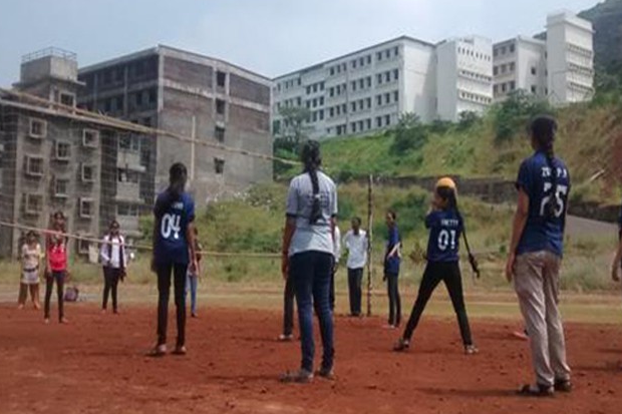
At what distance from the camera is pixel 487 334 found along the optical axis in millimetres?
13243

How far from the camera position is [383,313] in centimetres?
1902

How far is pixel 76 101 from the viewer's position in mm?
62882

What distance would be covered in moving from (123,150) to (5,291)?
27536 millimetres

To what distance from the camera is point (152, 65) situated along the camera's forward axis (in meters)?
64.5

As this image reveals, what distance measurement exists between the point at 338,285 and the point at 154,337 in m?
23.2

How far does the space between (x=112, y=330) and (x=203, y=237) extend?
144ft

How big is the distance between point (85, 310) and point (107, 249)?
2.35m

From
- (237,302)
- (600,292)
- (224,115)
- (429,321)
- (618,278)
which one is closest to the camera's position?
(618,278)

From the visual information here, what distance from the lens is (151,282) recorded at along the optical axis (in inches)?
1435

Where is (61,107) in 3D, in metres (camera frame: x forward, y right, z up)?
(16.49, -4.93, 1.96)

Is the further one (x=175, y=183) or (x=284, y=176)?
(x=284, y=176)

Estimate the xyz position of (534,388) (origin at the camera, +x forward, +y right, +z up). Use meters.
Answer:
(6.71, 1.78, -1.45)

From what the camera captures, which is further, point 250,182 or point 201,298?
point 250,182

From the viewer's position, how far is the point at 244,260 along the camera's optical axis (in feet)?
148

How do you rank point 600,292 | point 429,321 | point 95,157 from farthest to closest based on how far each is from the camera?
1. point 95,157
2. point 600,292
3. point 429,321

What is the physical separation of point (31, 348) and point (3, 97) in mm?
26945

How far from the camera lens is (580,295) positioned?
30.0 m

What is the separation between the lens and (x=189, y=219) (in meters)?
9.22

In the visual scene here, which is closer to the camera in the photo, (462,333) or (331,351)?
(331,351)

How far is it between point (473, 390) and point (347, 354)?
8.62 feet

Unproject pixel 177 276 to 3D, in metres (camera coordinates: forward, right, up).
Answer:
(9.06, -1.45, -0.75)

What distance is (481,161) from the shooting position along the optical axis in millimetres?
70951
